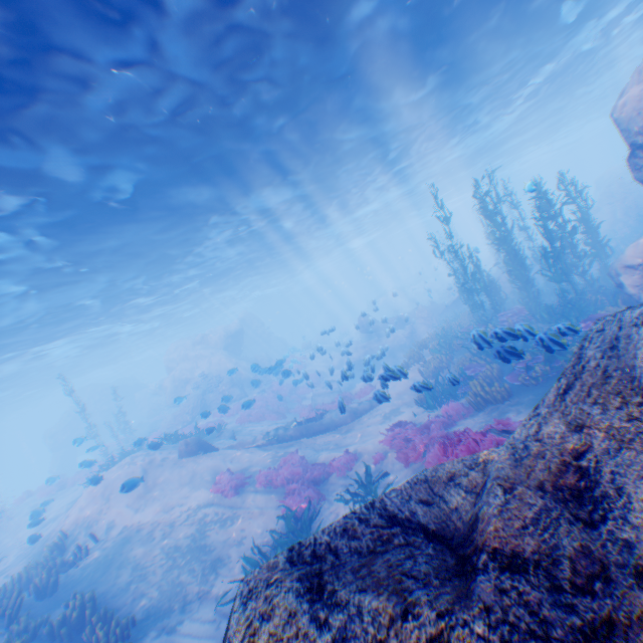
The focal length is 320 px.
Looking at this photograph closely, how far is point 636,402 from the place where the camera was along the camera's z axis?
8.47ft

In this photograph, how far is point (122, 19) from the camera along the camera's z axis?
6.61m

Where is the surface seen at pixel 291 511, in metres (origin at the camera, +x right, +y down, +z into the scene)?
(-0.90, 5.78, 9.76)

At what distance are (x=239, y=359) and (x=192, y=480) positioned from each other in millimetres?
19230

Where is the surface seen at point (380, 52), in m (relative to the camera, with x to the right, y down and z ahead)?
(2.05, -9.37, 11.20)

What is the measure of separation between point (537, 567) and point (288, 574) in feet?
5.55

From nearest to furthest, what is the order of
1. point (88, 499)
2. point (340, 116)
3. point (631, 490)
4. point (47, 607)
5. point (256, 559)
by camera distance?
point (631, 490) < point (256, 559) < point (47, 607) < point (340, 116) < point (88, 499)

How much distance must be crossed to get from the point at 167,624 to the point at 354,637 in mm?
9203

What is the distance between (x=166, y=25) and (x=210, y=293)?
30.9 metres

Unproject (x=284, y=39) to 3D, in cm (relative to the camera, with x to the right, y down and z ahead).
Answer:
(-101, -779, 889)

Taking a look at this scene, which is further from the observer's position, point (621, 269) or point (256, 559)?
point (621, 269)

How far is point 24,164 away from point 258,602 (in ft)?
39.1

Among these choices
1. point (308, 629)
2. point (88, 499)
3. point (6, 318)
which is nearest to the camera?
point (308, 629)

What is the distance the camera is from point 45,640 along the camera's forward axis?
27.0 feet

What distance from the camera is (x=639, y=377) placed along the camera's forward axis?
266 cm

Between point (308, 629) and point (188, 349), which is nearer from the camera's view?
point (308, 629)

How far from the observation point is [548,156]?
58750 millimetres

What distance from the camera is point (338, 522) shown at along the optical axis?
3004 mm

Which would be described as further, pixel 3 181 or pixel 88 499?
pixel 88 499

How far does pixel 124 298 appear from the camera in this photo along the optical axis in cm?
2388

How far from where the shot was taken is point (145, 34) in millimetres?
7094

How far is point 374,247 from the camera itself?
6962 cm

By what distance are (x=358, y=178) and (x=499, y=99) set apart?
1009 centimetres
